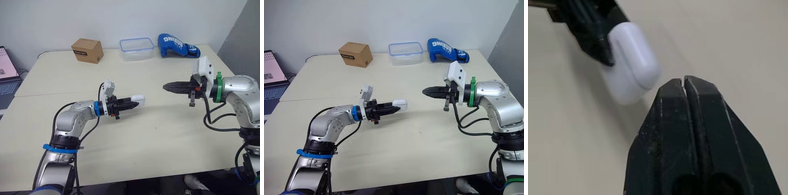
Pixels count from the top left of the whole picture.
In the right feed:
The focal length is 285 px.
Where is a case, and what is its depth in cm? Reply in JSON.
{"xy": [630, 69], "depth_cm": 20.2}
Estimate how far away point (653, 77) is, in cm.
19.9
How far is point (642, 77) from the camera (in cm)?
19.7
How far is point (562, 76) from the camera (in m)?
0.310
